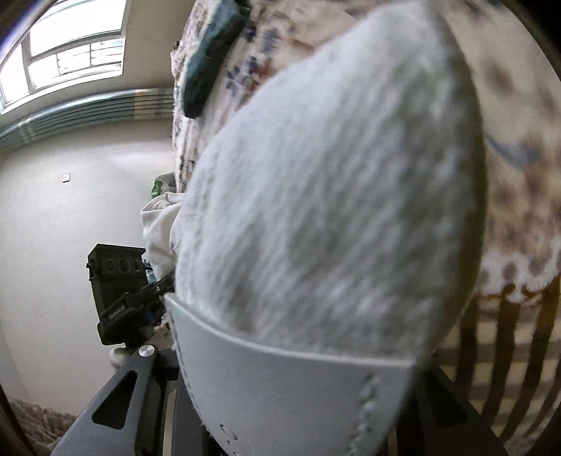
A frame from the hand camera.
For this photo, is the point at (152, 148) or the point at (247, 84) closer to the camera?
A. the point at (247, 84)
B. the point at (152, 148)

A

Which is further off, the point at (161, 167) or the point at (211, 101)?
A. the point at (211, 101)
B. the point at (161, 167)

B

i need the depth for the point at (186, 162)
A. 1232 mm
B. 693 mm

B

So how far is the point at (99, 228) from the point at (211, 101)?
A. 1656 mm
B. 3571 mm

A

When you look at this photo, can you tell me which of the two, the point at (208, 107) or the point at (99, 228), is positioned farther away from the camera that took it?
A. the point at (99, 228)
B. the point at (208, 107)

A

The point at (208, 107) is how far from the point at (186, 162)?
A. 135 mm
B. 283 mm

B

